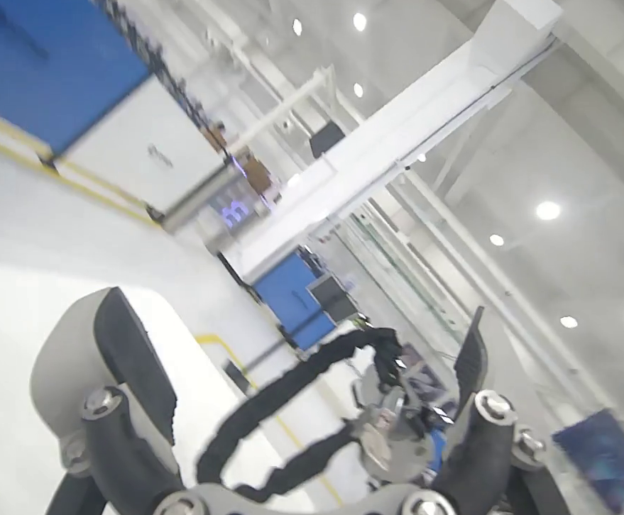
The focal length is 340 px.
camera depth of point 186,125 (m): 3.0
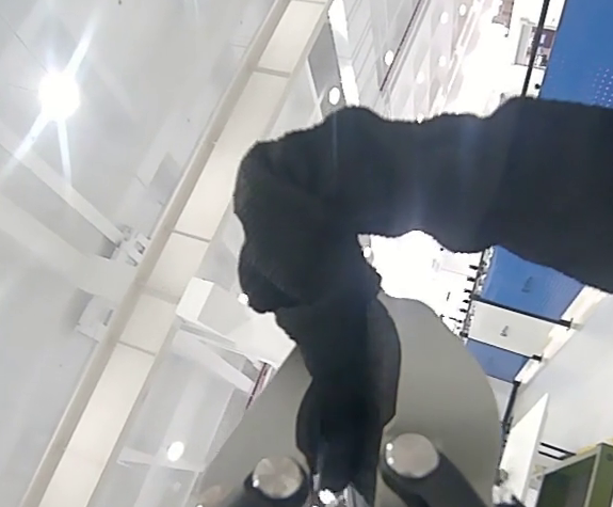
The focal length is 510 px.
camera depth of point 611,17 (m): 2.4
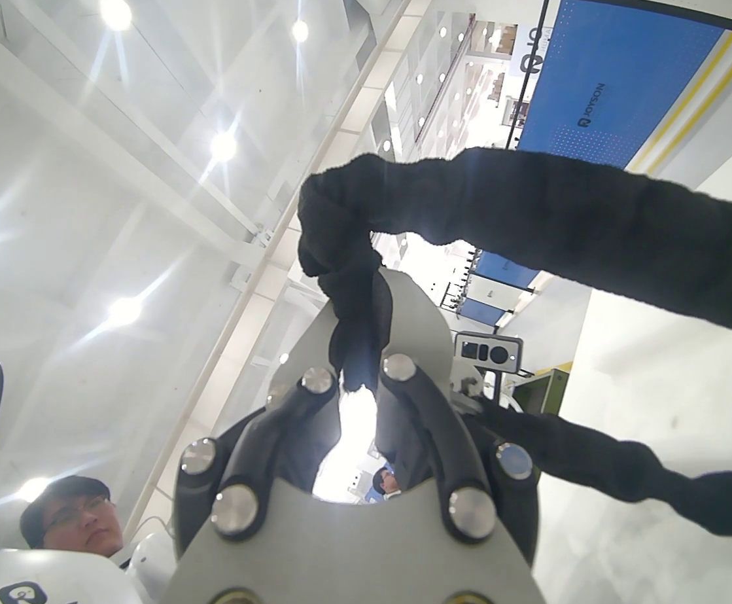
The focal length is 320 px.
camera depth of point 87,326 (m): 3.6
